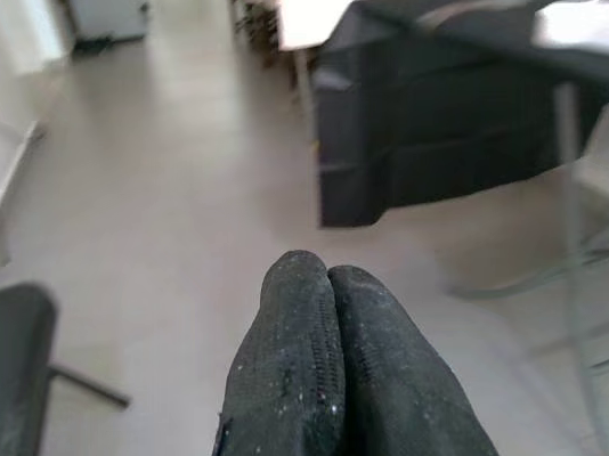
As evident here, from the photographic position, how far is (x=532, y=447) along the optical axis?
33.16 inches

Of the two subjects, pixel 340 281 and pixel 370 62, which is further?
pixel 370 62

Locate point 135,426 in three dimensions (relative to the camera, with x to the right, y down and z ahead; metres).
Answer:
(-0.326, 0.385, 0.913)

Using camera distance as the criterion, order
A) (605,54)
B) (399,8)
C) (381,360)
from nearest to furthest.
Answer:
(381,360) → (605,54) → (399,8)

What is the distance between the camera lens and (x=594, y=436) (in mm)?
851

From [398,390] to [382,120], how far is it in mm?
986

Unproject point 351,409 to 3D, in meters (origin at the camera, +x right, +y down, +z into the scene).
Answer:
(0.006, 0.025, 0.064)

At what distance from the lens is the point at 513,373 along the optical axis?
957mm

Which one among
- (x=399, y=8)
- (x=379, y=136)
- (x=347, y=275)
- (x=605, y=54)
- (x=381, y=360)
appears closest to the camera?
(x=381, y=360)

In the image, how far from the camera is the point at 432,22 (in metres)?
0.677

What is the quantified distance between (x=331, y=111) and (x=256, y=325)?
930 millimetres

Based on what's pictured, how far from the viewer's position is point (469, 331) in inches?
41.42

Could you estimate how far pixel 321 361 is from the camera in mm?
65

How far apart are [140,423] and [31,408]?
1.267ft

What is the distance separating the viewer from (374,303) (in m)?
0.078

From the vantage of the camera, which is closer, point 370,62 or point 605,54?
point 605,54

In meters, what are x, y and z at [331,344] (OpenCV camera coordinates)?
(0.004, 0.017, 0.068)

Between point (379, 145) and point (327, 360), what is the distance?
1006 millimetres

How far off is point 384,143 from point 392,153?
1.57 inches

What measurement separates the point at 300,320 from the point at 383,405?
1.6cm

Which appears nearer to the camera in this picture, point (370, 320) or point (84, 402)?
point (370, 320)

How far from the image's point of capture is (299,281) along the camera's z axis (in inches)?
3.15

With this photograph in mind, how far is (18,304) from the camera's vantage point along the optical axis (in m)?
0.737
